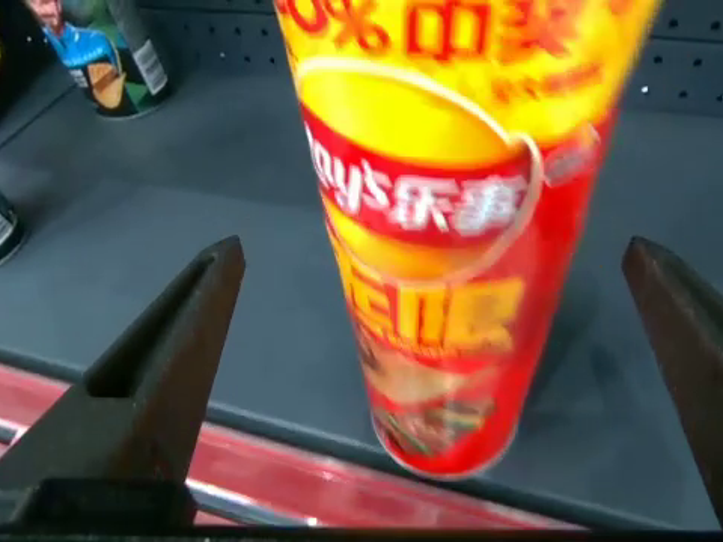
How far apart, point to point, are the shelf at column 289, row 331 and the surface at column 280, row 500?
about 82 millimeters
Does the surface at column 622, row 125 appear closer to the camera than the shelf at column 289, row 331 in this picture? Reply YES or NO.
NO
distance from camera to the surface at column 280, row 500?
about 214 millimeters
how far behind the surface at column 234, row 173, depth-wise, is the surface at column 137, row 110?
about 55 millimeters
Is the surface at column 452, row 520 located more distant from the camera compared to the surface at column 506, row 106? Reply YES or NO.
YES
